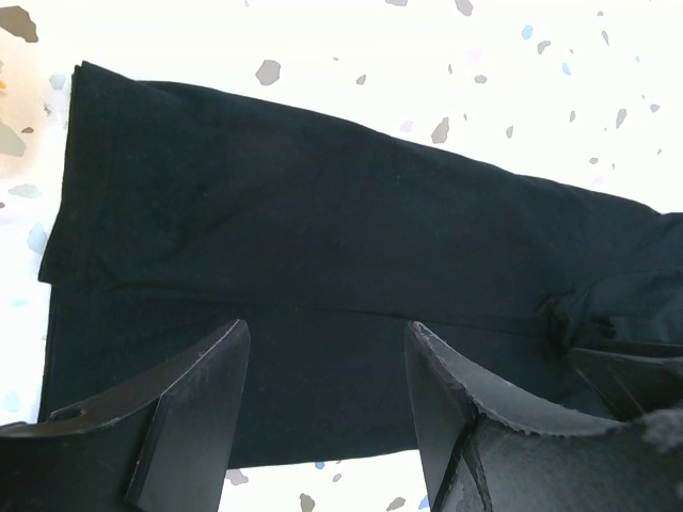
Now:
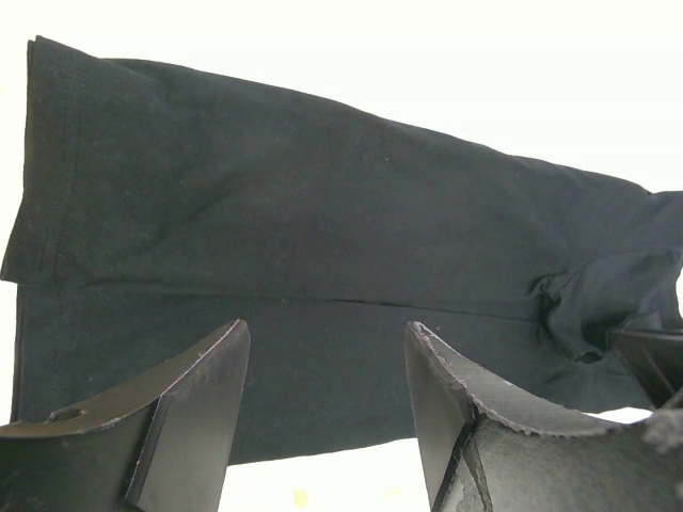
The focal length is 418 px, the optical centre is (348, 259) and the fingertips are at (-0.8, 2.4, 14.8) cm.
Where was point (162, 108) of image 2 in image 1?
[190, 126]
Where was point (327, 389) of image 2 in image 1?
[337, 397]
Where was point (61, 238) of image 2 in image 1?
[93, 244]
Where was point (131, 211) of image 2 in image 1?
[158, 221]
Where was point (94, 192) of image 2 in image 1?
[125, 203]
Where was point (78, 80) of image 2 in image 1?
[117, 101]
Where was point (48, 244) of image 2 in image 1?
[81, 250]
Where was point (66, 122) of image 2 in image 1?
[104, 138]
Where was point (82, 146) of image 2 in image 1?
[116, 161]
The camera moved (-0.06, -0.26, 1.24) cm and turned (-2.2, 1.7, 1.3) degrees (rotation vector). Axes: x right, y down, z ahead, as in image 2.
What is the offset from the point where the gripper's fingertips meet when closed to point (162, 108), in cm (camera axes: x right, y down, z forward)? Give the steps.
Same point in image 1: (190, 126)
Lens distortion: small
Corrected for the turn = (190, 126) rotated by (2.2, -1.7, -1.3) degrees = (170, 110)
Shift in x = 170 - 162 = 8 px, too small to triangulate
Depth: about 21.5 cm
Right of the camera: about -9.7 cm
Down from the camera: about -7.9 cm
Offset = (right, down, depth) - fingertips = (-9.7, -7.9, 21.5) - (-0.8, 2.4, 14.8) = (-8.9, -10.3, 6.7) cm
Between the fingers? no
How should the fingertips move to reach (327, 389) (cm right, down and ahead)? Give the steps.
Same point in image 1: (337, 397)
Lens distortion: small
Corrected for the turn = (337, 397) rotated by (2.2, -1.7, -1.3) degrees = (328, 380)
Shift in y = 380 - 389 = -9 px, too small to triangulate
Depth: about 29.9 cm
Right of the camera = (x - centre x) * depth / focal length = (327 - 348) * 29.9 / 418 = -1.5 cm
Down from the camera = (y - centre y) * depth / focal length = (389 - 259) * 29.9 / 418 = 9.3 cm
Offset = (right, down, depth) - fingertips = (-1.5, 9.3, 29.9) - (-0.8, 2.4, 14.8) = (-0.7, 6.9, 15.1) cm
Between the fingers? no
